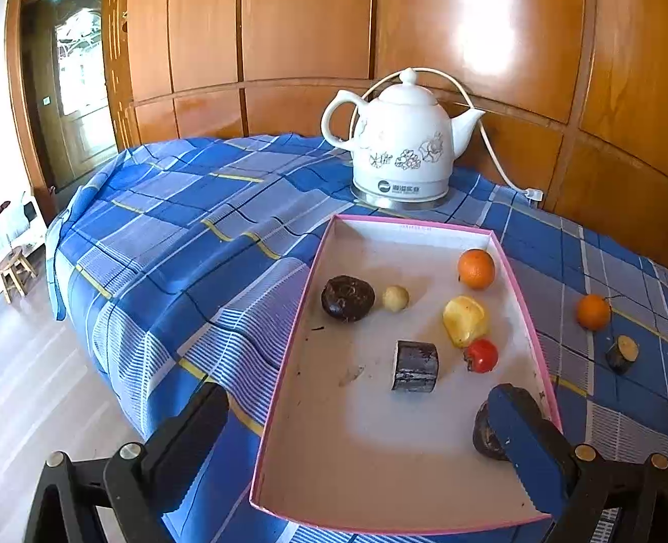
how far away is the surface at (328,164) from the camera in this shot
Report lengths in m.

~0.539 meters.

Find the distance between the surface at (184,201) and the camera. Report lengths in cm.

~48.6 centimeters.

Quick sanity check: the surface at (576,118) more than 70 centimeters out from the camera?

No.

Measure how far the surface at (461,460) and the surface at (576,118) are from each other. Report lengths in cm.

~54.5 centimeters.

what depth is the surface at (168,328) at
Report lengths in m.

~0.242 meters.

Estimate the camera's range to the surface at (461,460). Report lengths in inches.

~6.4 inches.

